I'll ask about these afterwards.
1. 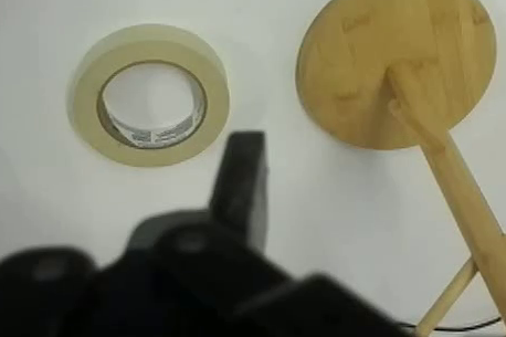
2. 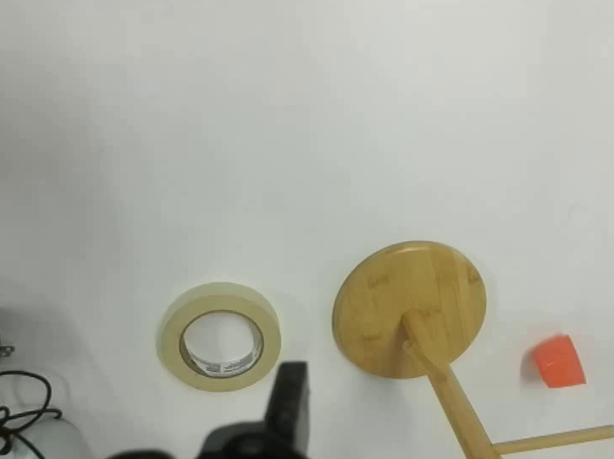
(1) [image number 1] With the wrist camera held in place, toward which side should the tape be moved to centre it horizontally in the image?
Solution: right
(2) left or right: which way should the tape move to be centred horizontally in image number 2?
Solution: right
